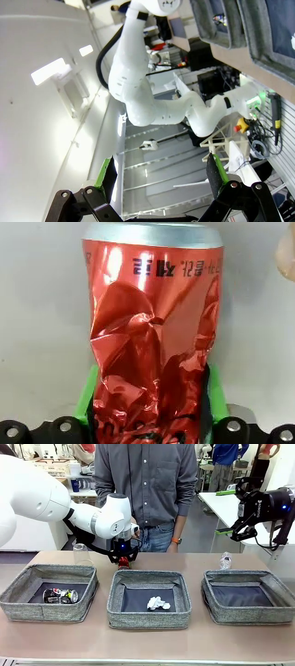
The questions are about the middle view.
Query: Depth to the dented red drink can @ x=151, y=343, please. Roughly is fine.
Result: The camera is 5 in from the dented red drink can @ x=151, y=343.
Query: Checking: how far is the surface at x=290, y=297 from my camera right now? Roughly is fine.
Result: 6 in, roughly.
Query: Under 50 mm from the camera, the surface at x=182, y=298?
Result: No.
